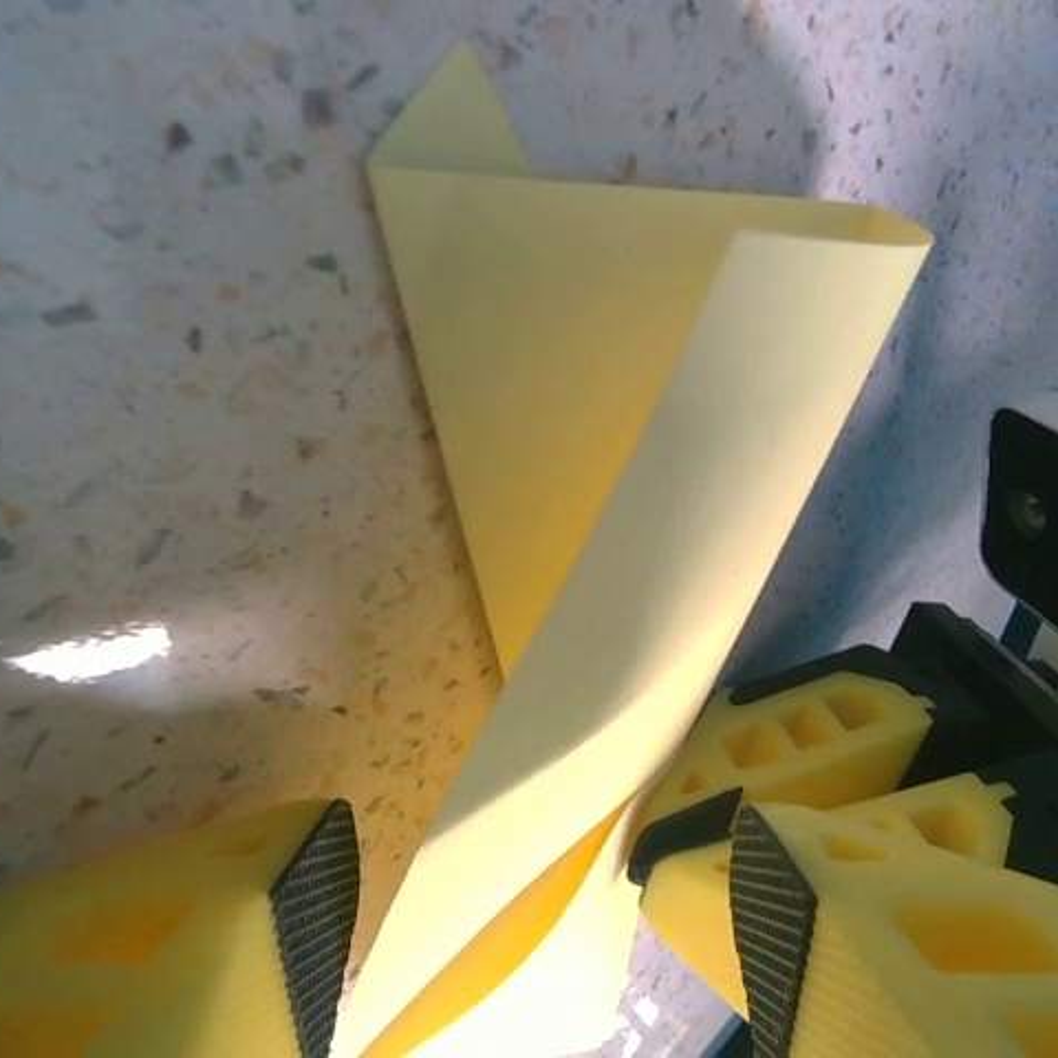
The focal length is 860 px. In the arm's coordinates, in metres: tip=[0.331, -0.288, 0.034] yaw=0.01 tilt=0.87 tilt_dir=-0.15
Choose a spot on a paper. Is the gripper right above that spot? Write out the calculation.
Paper: pixel (616, 567)
Where the gripper would land: (480, 796)
Offset right in the image ≈ 0.017 m
Offset up in the image ≈ 0.024 m
Image right, in the arm's axes = (cos(yaw), sin(yaw)) = (cos(0.01), sin(0.01)) = (1.000, 0.010)
Image up, in the arm's axes = (-sin(yaw), cos(yaw)) = (-0.010, 1.000)
Move = offset right · image right + offset up · image up = 0.017 · (1.000, 0.010) + 0.024 · (-0.010, 1.000) = (0.017, 0.024) m
Goal = tip + move = (0.331, -0.288) + (0.017, 0.024) = (0.348, -0.264) m
Distance to move = √(0.017² + 0.024²) = 0.029 m
Lined up (within 0.02 m)? 0.029 ≥ 0.02, so no
